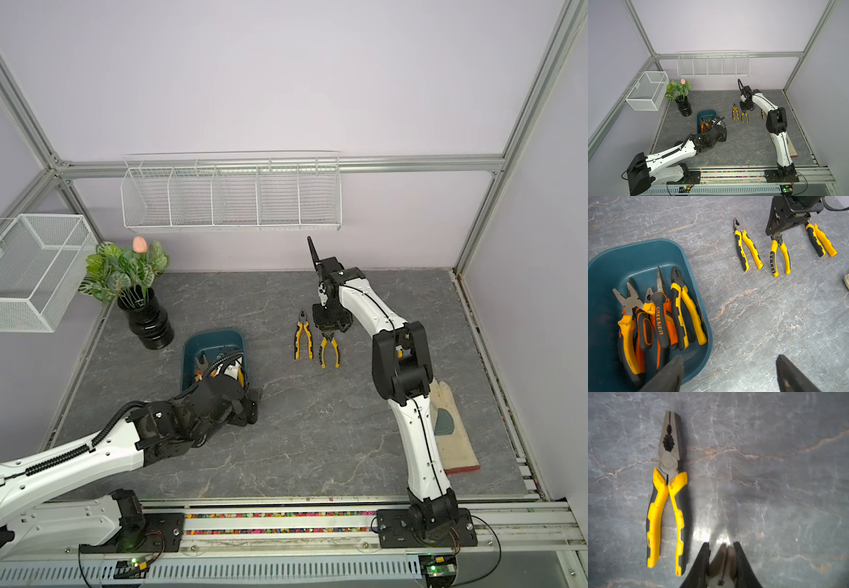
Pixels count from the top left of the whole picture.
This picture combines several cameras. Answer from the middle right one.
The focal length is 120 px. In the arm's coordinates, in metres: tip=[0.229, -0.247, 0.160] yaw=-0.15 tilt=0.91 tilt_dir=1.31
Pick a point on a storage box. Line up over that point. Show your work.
Storage box: pixel (595, 318)
Where the gripper would land: (717, 356)
Offset right in the picture ≈ -0.190 m
Offset up in the picture ≈ 0.051 m
Picture right, in the arm's axes = (cos(yaw), sin(yaw)) = (cos(-0.15), sin(-0.15)) = (0.989, -0.149)
Picture up, in the arm's axes = (-sin(yaw), cos(yaw)) = (0.149, 0.989)
Move = offset right * picture right + offset up * picture up = -0.190 * (0.989, -0.149) + 0.051 * (0.149, 0.989) = (-0.180, 0.079) m
Target = tip + move = (0.229, -0.247) + (-0.180, 0.079) = (0.049, -0.168) m
Distance to move = sqrt((-0.180)^2 + 0.079^2) = 0.197 m
Already lined up (within 0.02 m)? 0.197 >= 0.02, so no
